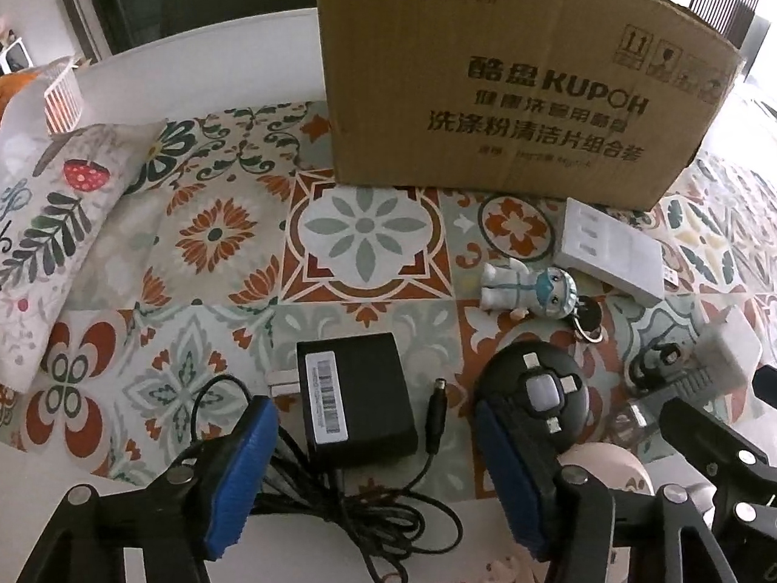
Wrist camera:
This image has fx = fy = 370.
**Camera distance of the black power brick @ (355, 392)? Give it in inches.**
5.5 inches.

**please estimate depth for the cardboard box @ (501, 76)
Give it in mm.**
144 millimeters.

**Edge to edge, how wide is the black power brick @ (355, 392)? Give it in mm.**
41 millimeters.

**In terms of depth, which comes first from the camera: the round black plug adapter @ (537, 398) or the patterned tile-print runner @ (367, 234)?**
The round black plug adapter.

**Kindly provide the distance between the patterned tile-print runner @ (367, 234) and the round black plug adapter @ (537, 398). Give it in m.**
0.127 meters.

